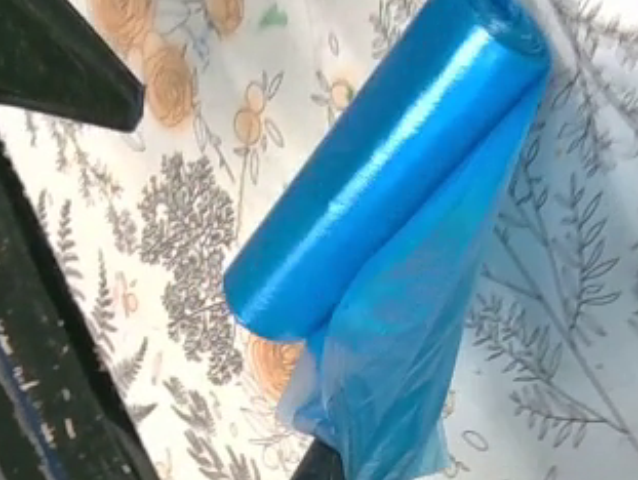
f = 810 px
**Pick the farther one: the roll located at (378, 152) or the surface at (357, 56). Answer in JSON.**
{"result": "surface at (357, 56)"}

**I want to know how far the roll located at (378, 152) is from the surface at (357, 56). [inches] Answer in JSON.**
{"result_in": 2.0}

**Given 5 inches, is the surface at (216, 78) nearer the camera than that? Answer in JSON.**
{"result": false}

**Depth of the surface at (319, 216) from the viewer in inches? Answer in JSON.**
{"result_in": 8.3}

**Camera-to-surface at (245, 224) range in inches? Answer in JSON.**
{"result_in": 11.0}

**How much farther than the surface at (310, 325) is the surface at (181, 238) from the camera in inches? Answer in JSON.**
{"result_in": 3.0}

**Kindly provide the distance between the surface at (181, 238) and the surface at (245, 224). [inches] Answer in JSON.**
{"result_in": 1.4}

